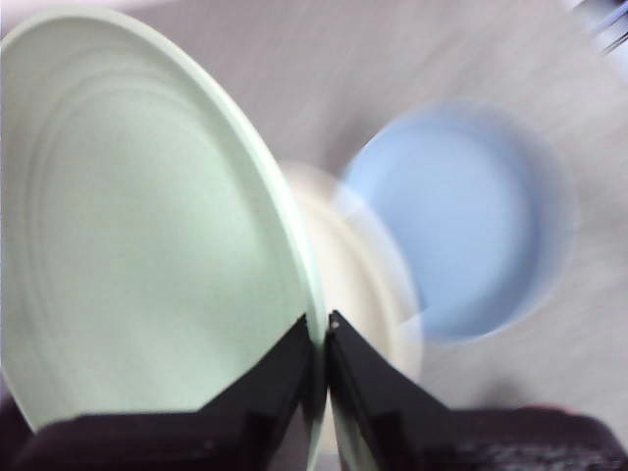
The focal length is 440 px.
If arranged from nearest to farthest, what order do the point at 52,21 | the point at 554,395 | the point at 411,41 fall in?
1. the point at 52,21
2. the point at 554,395
3. the point at 411,41

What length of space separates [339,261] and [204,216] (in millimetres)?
156

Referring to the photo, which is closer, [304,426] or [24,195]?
[304,426]

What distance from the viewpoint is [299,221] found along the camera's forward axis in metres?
0.11

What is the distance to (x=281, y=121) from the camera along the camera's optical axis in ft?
1.62

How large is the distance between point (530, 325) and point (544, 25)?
1.500 ft

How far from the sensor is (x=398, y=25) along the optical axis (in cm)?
58.8

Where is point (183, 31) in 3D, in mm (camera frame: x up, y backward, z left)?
(231, -505, 156)

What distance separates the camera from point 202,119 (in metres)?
0.14

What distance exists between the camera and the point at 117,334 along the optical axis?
18.6cm

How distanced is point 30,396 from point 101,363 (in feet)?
0.12

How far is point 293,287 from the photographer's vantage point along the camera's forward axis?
5.49 inches

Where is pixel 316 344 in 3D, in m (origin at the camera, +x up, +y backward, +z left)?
(-0.028, -0.114, 0.001)

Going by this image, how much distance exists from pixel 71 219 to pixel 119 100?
6.0cm

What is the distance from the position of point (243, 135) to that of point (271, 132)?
0.38 meters

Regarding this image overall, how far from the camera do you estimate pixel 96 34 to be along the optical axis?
13.4cm

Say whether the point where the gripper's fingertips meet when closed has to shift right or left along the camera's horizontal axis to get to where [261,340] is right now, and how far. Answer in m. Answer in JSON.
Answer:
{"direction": "left", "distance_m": 0.020}

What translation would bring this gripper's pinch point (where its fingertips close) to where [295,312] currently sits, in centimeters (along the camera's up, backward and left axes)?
(0.3, -0.8, 0.8)

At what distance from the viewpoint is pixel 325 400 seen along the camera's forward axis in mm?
118

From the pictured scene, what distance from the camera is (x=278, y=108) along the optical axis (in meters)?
0.50

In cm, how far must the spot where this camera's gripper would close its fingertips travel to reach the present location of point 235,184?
5.1

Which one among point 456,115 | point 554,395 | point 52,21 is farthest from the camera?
point 554,395

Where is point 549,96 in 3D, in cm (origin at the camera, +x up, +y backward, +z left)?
(19.2, -61.6, -31.3)

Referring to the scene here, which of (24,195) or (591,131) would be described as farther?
(591,131)

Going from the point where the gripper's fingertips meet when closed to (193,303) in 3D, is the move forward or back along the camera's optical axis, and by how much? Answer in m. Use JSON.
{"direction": "forward", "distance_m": 0.032}

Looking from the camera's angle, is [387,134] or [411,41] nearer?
[387,134]

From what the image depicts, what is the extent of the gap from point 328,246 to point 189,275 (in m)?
0.15
